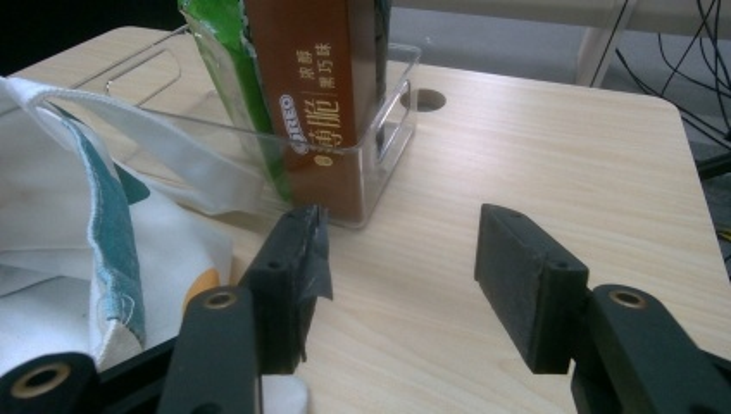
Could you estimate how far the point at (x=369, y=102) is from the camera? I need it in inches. Around 9.3 in.
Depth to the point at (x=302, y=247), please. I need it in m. It's 0.080 m away.
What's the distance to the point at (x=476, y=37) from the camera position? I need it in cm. 203.3 cm from the camera.
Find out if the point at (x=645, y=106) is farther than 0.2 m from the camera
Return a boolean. True
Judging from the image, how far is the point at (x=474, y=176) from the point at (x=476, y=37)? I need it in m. Straight line: 2.004 m.
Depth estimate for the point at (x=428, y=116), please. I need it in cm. 38.7 cm or so.
